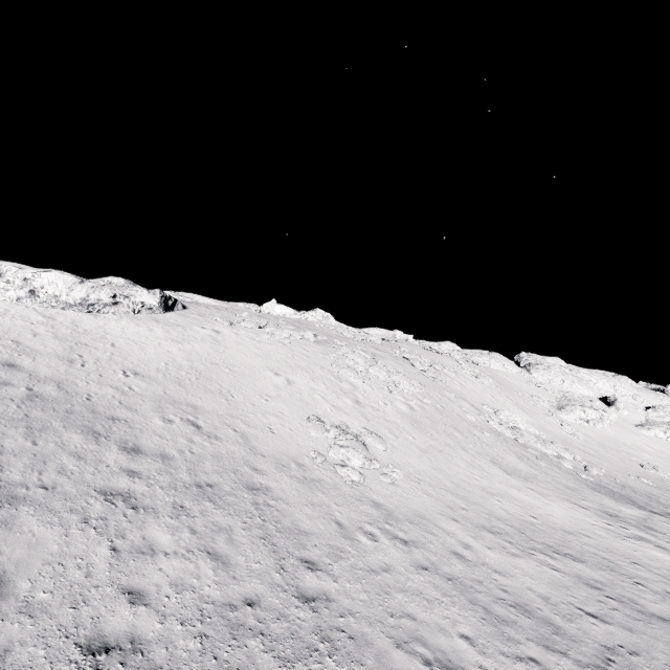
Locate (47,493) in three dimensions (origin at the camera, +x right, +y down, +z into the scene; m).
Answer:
(-7.02, 3.87, 8.18)

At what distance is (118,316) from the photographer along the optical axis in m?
24.5

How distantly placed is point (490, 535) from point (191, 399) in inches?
561

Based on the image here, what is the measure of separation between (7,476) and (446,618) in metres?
11.5

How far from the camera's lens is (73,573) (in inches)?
257

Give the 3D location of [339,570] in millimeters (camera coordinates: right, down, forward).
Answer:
(127, 6336, 9031)

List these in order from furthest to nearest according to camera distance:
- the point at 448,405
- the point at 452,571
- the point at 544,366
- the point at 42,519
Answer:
the point at 544,366
the point at 448,405
the point at 452,571
the point at 42,519

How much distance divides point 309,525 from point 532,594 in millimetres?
7297

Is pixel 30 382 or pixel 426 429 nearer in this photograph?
pixel 30 382

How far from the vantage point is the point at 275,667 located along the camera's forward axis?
6.10 meters

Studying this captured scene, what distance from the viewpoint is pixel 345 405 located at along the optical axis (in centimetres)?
2125

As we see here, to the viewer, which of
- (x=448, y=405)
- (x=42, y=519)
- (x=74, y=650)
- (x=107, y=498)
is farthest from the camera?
(x=448, y=405)

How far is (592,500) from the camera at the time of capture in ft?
67.7

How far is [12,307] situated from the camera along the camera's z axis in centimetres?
2070

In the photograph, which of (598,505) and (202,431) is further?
(598,505)

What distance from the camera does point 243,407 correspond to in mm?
16953

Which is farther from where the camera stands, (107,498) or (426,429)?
(426,429)

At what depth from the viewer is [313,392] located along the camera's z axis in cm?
2153

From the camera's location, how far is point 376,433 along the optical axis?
61.8ft

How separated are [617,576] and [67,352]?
85.1 ft

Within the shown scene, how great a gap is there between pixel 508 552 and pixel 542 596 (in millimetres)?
2086

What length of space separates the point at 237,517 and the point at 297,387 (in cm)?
1182

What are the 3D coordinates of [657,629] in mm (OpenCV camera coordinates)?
(10017, 9141, 10391)
